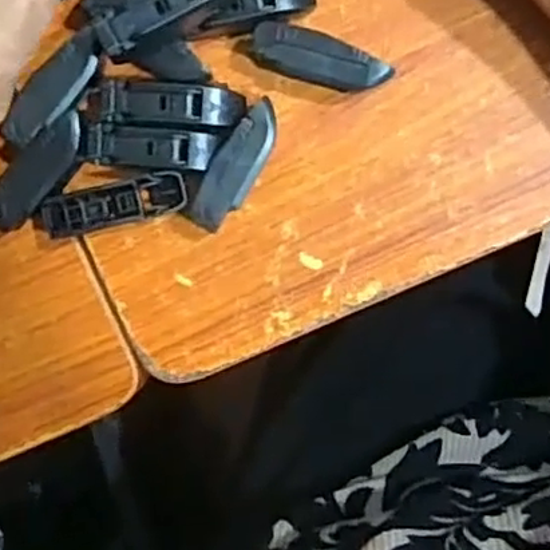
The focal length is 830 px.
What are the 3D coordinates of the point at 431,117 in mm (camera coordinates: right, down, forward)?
(62, -63, 329)

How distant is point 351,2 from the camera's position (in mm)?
327

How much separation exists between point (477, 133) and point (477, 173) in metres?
0.016

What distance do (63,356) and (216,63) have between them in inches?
5.38

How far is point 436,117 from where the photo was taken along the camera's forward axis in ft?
1.080

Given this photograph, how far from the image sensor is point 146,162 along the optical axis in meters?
0.323

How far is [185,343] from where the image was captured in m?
0.343

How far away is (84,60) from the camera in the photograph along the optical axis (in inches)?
12.63

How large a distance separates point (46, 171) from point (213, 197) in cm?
6.7

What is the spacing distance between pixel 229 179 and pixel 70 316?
0.091 metres

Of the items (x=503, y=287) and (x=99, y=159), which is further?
(x=503, y=287)

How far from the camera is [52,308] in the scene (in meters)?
0.348

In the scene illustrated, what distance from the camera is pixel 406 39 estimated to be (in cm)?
32.6

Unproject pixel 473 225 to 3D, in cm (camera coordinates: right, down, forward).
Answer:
(8.0, -2.0, 33.2)

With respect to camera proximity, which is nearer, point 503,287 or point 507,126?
point 507,126

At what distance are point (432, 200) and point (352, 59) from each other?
0.212 ft

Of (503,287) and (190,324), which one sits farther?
(503,287)

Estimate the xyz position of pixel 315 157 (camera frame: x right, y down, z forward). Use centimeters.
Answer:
(1.6, -4.7, 33.4)

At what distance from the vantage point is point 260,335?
340 millimetres

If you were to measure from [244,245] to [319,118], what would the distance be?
5.9cm

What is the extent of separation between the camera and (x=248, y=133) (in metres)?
0.317
